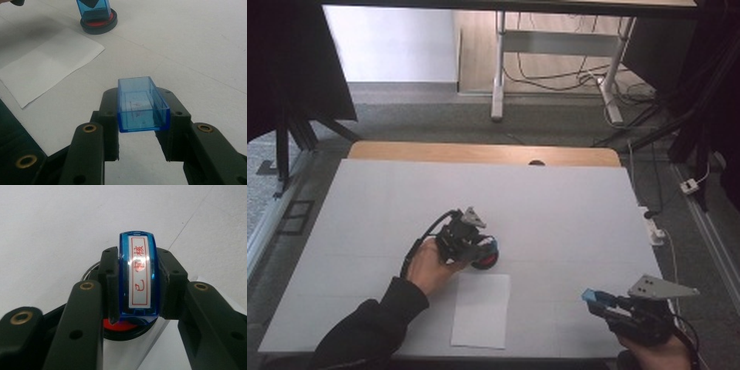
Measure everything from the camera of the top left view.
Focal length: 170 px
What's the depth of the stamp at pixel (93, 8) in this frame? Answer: Along the camera's viewing axis, the stamp at pixel (93, 8) is 276 mm out.
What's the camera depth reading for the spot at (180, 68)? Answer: The distance from the camera to the spot at (180, 68) comes out to 231 mm.
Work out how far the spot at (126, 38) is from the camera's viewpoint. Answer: The spot at (126, 38) has a depth from the camera of 280 mm.
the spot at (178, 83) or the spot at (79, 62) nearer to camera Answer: Measured from the camera, the closer of the spot at (178, 83) and the spot at (79, 62) is the spot at (178, 83).
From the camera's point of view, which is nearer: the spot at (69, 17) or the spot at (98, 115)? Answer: Comparing the spot at (69, 17) and the spot at (98, 115), the smaller distance from the camera belongs to the spot at (98, 115).
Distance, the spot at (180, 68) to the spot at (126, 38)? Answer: The Euclidean distance from the spot at (180, 68) to the spot at (126, 38) measures 105 mm.
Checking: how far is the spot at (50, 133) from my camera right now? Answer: From the viewpoint of this photo, the spot at (50, 133) is 201 mm away.
